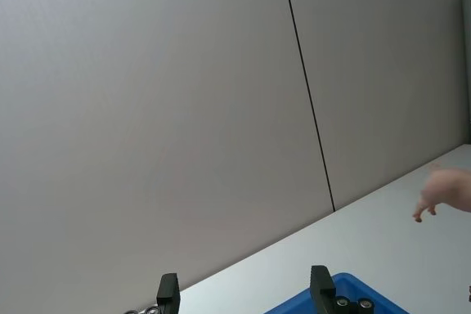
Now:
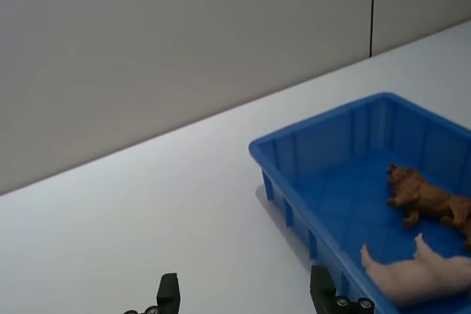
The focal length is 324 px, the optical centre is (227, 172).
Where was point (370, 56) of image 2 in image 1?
[333, 210]
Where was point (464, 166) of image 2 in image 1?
out of view
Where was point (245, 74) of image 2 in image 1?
[221, 242]
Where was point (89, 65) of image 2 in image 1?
[73, 256]
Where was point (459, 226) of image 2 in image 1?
out of view
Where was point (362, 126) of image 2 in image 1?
hidden
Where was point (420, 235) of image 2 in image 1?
out of view
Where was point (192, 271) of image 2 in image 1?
out of view
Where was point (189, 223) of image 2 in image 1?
out of view
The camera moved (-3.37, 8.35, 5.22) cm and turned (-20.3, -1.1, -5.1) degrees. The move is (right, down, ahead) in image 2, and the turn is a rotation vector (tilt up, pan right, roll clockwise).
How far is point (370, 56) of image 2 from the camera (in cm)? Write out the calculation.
Same point in image 1: (333, 210)
Lens distortion: small
Corrected for the turn = (333, 210) rotated by (20.3, 1.1, 5.1) degrees = (343, 104)
Disparity in y = 104 - 56 = 48 px
Pixels from centre = 104 - 172 = -68 px
Depth = (focal length · move down - pixels from centre · move ahead) / disparity = (324 · 8.35 - (-68) · 5.22) / 48 = (2705.4 - (-354.96)) / 48 = 3060.36 / 48 = 63.8 cm
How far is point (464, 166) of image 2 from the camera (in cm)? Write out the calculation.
Same point in image 1: out of view, so can't triangulate
Estimated depth ≈ 29.5 cm
